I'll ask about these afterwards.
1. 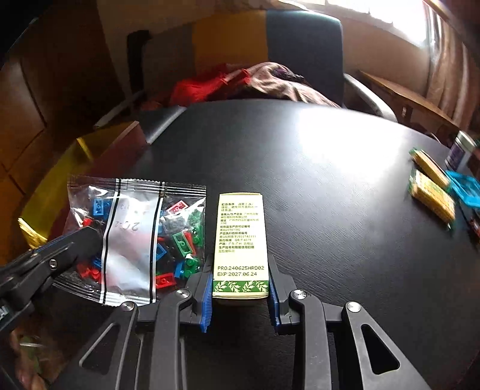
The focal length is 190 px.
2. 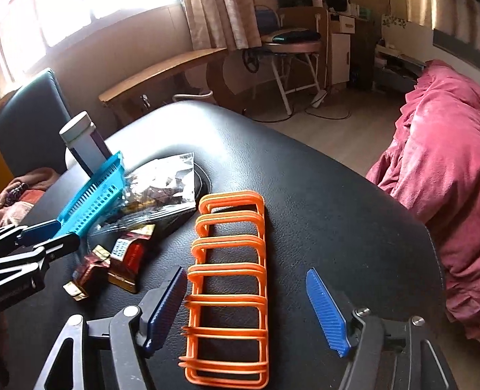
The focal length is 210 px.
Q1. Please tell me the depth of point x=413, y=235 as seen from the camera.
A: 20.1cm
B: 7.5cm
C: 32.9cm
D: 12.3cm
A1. D

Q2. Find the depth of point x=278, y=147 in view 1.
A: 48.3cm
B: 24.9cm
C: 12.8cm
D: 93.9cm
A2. B

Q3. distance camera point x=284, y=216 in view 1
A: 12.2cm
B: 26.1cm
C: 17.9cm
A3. C

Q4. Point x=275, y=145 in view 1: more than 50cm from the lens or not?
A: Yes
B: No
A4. B

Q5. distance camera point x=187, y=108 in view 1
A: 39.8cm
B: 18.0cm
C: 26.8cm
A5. A

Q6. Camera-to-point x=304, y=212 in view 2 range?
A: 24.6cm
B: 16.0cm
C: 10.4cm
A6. B

